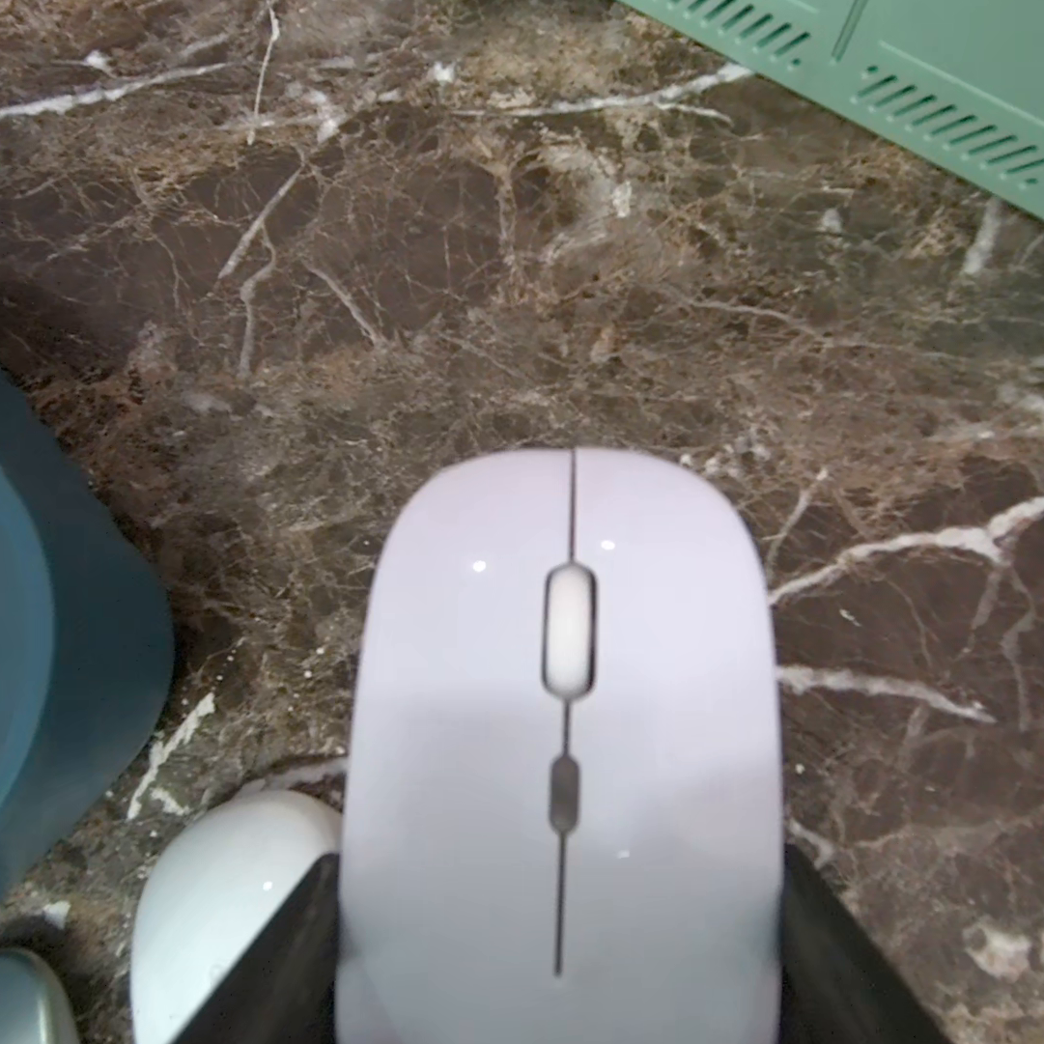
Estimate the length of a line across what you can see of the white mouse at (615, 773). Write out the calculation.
Physical span ≈ 5.4 cm
Edge pixels: (352, 773), (779, 773)
Span in pixels = 779 - 352 = 427 px
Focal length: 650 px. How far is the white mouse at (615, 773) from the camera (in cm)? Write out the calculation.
Distance = focal length * physical span / span in pixels = 650 * 5.4 / 427 = 8.2 cm
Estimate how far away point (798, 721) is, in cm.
18.4
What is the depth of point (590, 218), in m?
0.214
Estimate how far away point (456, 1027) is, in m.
0.076
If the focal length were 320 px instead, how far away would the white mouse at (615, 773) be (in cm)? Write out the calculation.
Distance = focal length * physical span / span in pixels = 320 * 5.4 / 427 = 4.0 cm
